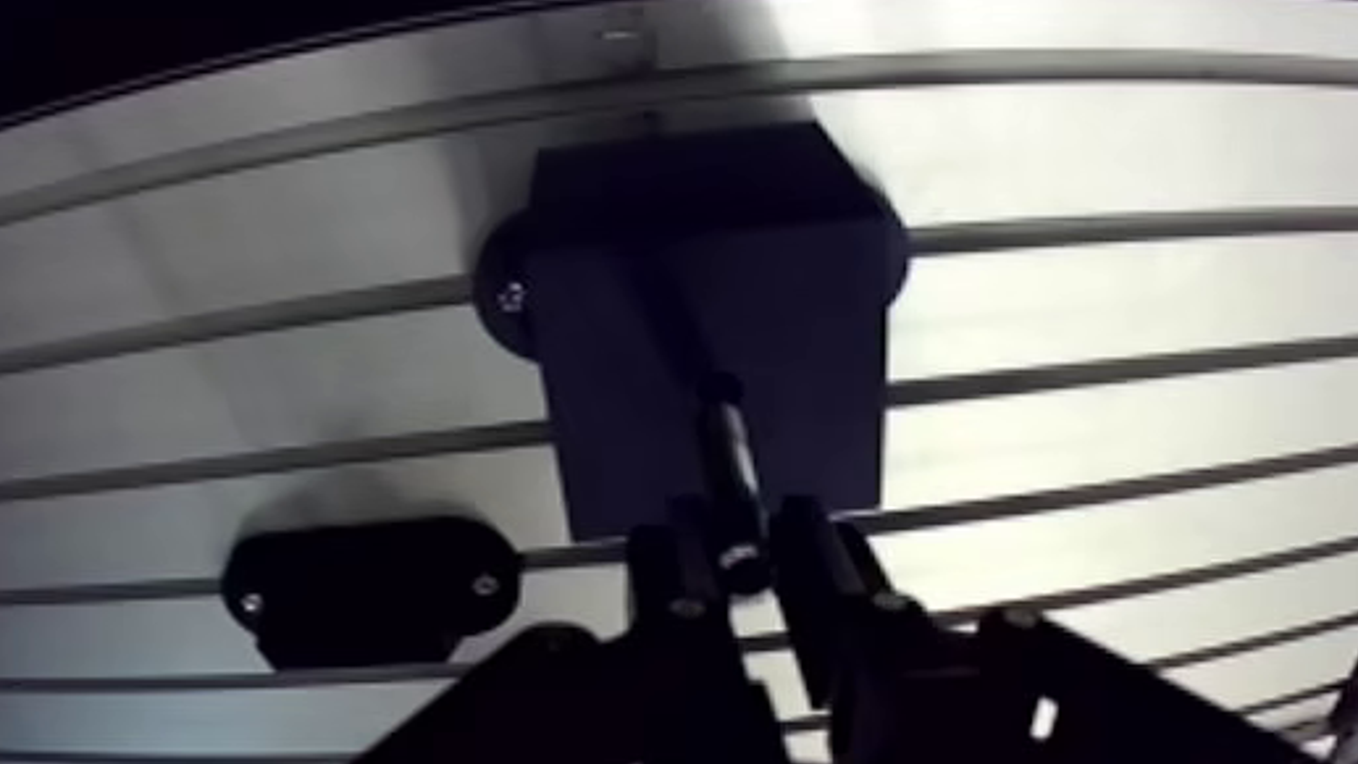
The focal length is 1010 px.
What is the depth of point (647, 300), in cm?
20.1
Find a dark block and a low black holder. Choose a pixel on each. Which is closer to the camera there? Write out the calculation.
Dark block: pixel (705, 276), depth ≈ 19.8 cm
Low black holder: pixel (369, 592), depth ≈ 32.2 cm
Compare the depths: 19.8 < 32.2
Closer: dark block
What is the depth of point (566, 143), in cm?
25.3
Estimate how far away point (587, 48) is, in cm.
23.9
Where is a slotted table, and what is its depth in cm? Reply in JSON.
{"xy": [1191, 303], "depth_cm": 27.2}
